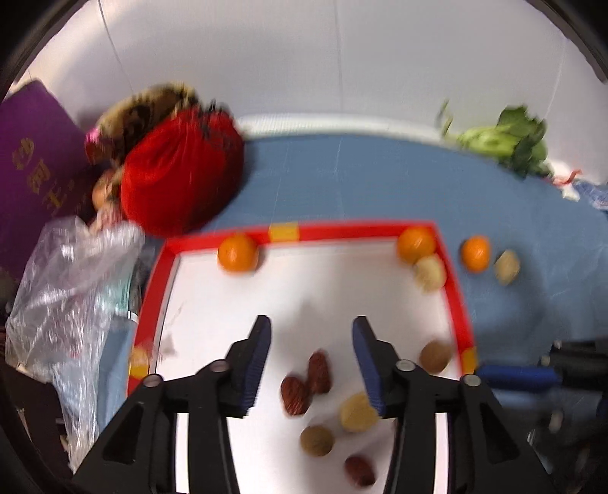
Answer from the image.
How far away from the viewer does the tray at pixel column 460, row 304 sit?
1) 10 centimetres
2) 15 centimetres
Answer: 2
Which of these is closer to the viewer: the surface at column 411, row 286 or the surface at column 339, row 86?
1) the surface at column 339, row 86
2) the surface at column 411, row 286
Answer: 2
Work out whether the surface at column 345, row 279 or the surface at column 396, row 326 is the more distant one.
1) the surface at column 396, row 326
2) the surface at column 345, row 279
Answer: 2
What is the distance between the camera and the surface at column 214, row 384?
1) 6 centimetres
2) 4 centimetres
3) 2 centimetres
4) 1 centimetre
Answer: 1
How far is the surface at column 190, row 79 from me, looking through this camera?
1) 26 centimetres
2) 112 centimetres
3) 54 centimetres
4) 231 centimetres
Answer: 1
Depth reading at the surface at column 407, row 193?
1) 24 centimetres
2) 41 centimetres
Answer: 1
